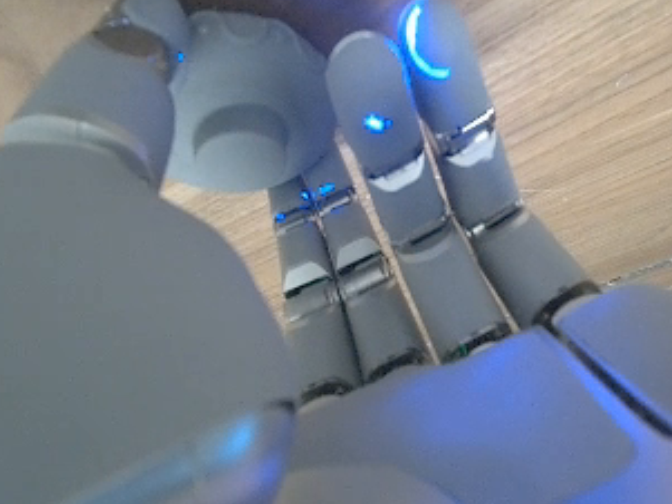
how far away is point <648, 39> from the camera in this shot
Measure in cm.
About 16.8 cm
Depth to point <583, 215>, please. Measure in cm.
About 28.7 cm
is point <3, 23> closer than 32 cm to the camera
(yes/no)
Yes
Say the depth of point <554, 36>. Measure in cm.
About 16.2 cm
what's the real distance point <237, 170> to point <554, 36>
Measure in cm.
About 11.2 cm
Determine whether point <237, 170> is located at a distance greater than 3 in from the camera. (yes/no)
Yes
